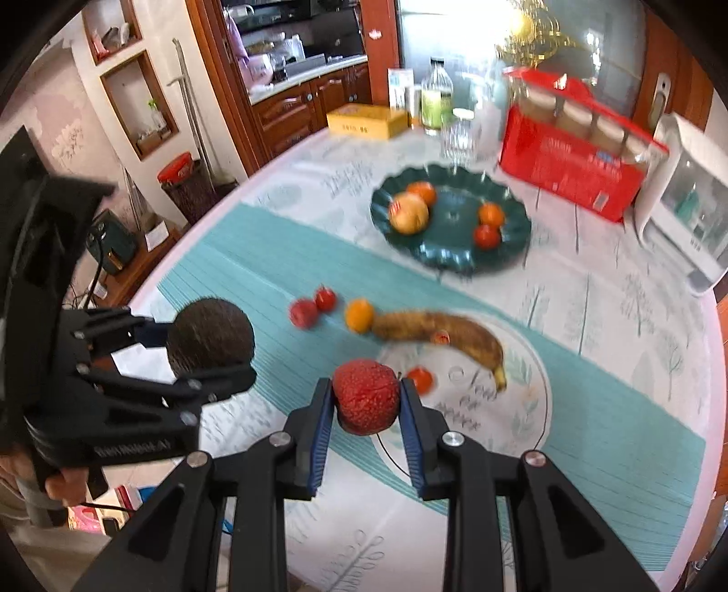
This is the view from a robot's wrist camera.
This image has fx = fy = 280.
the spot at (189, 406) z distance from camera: 105 millimetres
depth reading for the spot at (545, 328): 289 millimetres
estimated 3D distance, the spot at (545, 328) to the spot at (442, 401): 162 millimetres
